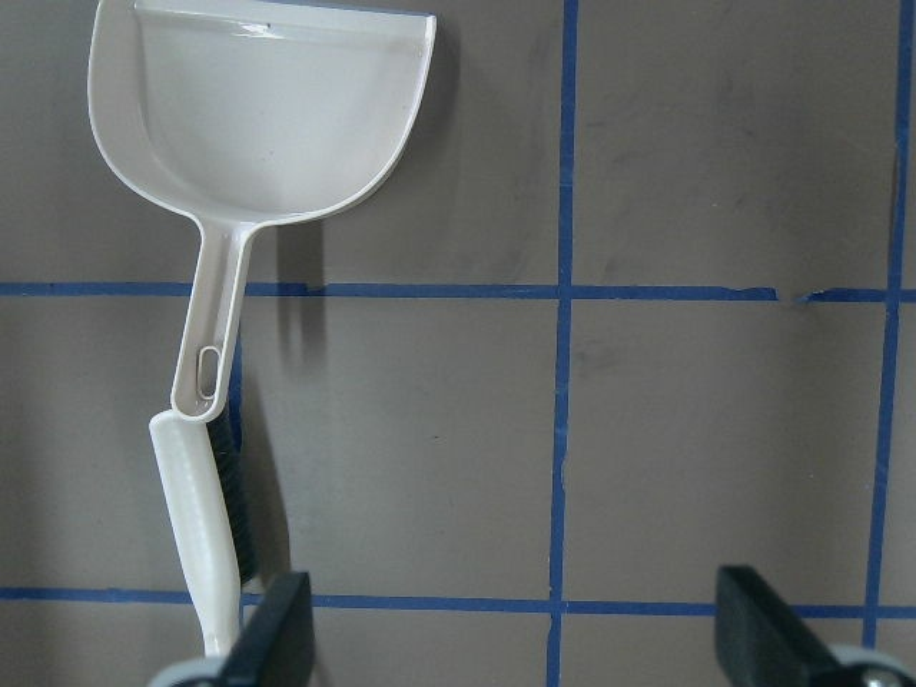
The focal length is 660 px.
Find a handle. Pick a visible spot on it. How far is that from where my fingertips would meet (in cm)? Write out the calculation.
Where the fingertips would meet: at (510, 584), depth: about 16.0 cm
Handle: at (211, 325), depth: about 43.0 cm
Forward = object depth - fingertip depth = 43.0 - 16.0 = 27.0 cm
Right of the fingertips: about -17.3 cm
Down from the fingertips: about -7.1 cm
Distance = sqrt(forward^2 + right^2 + down^2) = sqrt(27.0^2 + (-17.3)^2 + (-7.1)^2) = 32.8 cm
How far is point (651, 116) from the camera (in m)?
0.47
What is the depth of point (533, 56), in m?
0.47
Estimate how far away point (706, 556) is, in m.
0.50
